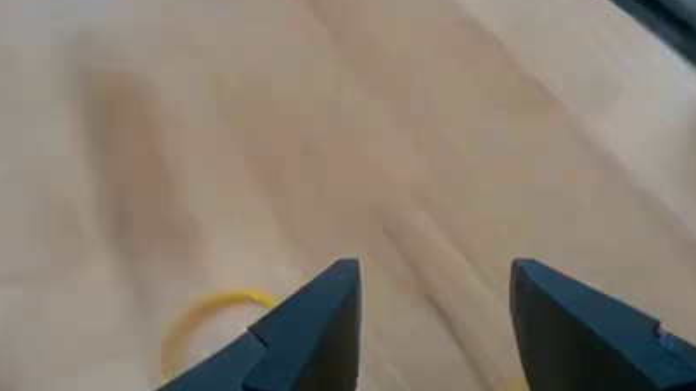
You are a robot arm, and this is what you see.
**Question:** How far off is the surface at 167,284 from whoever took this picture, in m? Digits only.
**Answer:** 0.158

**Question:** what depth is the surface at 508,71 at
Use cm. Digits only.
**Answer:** 18.0

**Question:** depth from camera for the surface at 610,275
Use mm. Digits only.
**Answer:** 135

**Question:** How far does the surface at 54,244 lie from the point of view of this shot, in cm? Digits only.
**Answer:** 17.3

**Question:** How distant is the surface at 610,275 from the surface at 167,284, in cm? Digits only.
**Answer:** 11.7

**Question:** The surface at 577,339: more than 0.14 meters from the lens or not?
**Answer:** no

